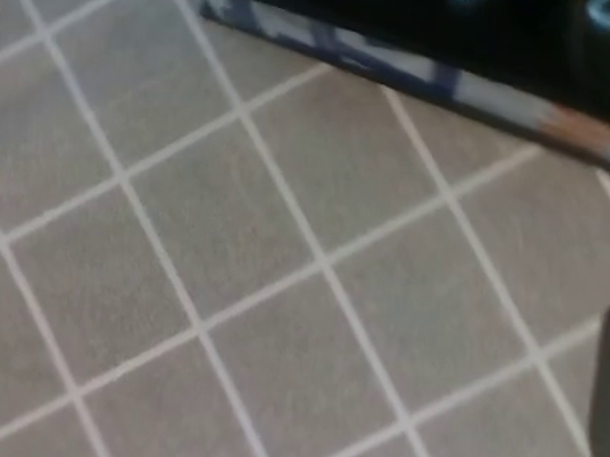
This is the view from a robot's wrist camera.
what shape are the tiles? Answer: They're square, laid out in a grid.
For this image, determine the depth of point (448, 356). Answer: ~0.263 meters.
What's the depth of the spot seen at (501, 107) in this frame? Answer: ~0.253 meters.
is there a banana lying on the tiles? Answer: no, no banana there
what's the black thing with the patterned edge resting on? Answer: the tiled surface
